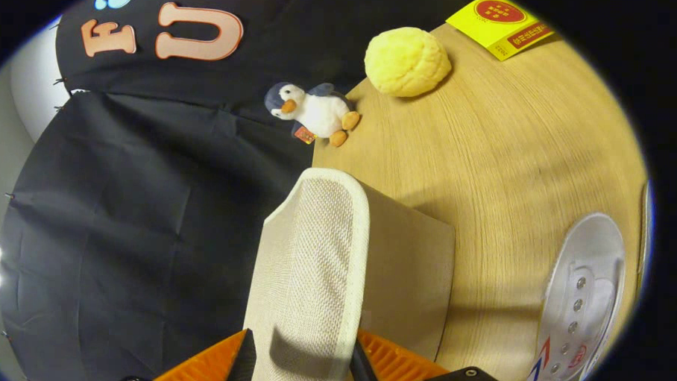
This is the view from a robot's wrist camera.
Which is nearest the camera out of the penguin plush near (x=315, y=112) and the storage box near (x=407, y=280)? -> storage box
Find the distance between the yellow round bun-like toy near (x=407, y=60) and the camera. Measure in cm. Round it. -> 32
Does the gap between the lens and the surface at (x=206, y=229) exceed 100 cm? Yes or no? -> No
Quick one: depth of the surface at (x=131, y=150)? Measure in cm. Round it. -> 73
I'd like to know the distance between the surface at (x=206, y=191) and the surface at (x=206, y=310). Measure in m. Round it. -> 0.53
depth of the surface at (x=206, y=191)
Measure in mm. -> 850
